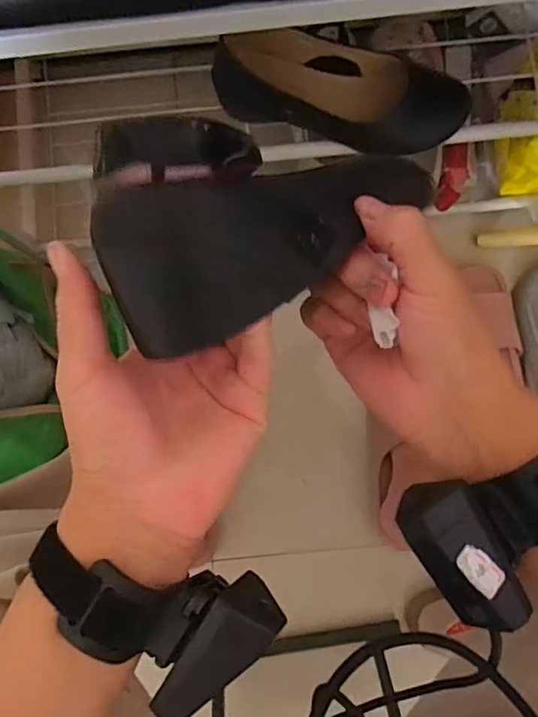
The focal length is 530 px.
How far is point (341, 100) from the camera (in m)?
0.48
